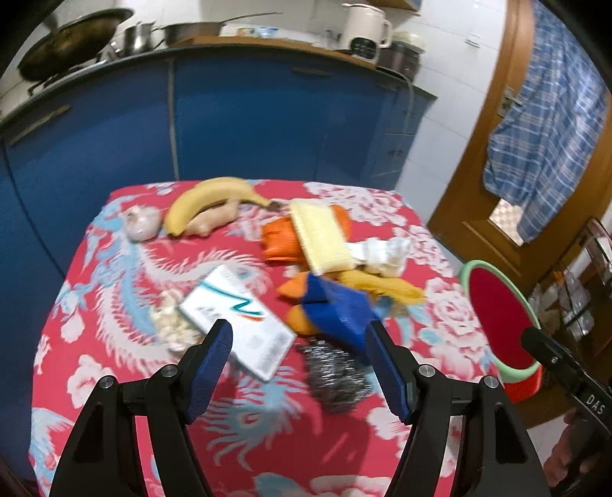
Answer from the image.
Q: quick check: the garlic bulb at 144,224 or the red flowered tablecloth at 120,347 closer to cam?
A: The red flowered tablecloth
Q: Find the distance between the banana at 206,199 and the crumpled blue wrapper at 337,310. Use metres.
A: 0.237m
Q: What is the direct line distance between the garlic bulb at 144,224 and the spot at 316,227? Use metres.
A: 0.210m
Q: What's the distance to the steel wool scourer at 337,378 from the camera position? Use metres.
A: 0.157m
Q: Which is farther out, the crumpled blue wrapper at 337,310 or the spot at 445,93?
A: The spot at 445,93
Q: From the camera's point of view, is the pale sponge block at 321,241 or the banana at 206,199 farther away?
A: The banana
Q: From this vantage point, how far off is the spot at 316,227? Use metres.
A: 0.247m
